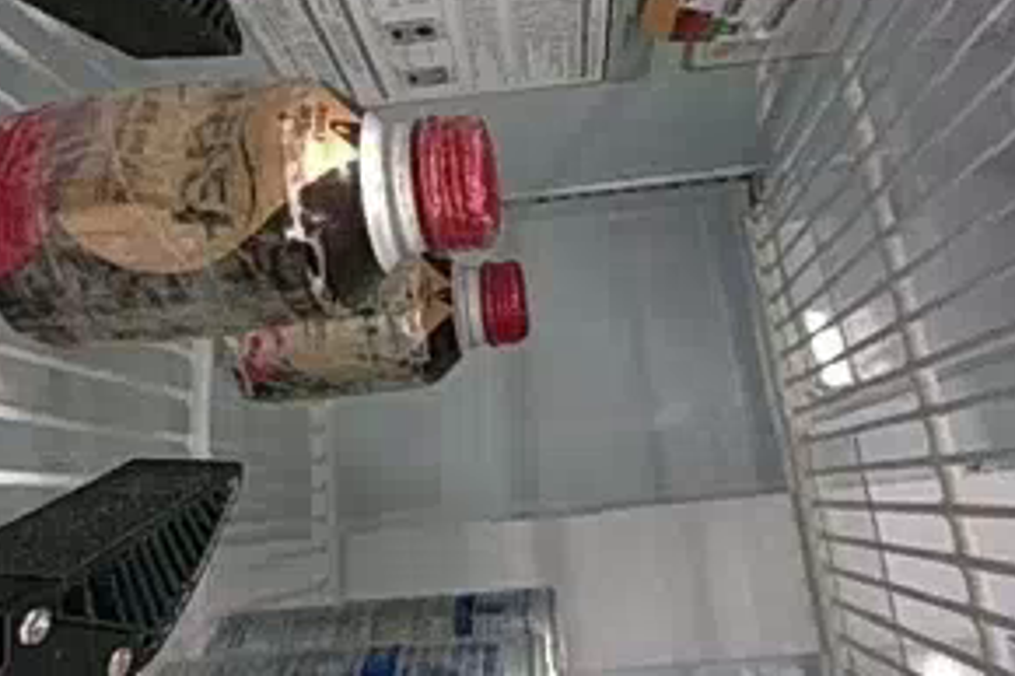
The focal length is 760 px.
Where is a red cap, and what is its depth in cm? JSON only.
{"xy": [456, 169], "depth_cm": 18.2}
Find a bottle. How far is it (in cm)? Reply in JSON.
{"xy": [190, 211], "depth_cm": 17.7}
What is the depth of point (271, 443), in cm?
41.8
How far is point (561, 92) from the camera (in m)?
0.36
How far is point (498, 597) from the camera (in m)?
0.30
